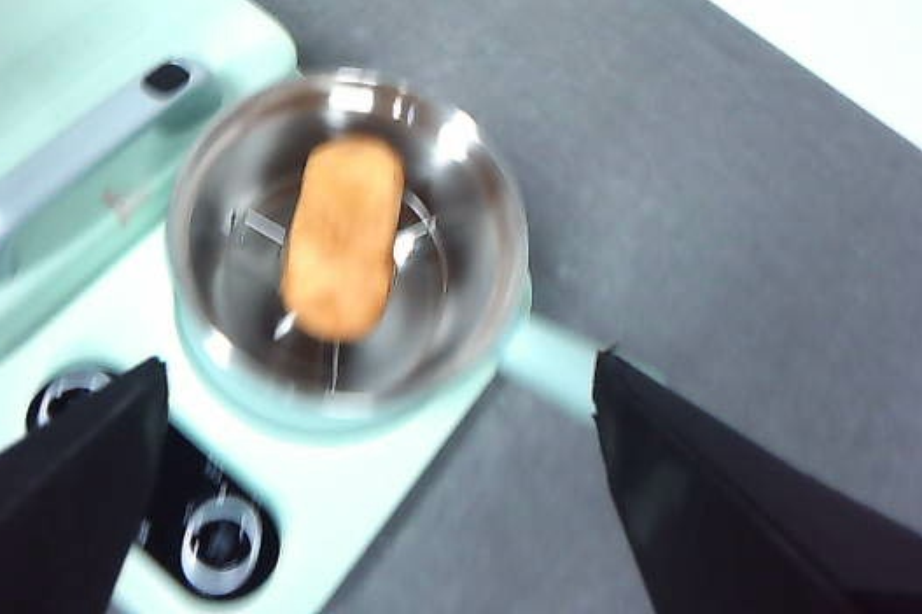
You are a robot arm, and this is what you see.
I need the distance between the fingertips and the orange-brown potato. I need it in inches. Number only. 8
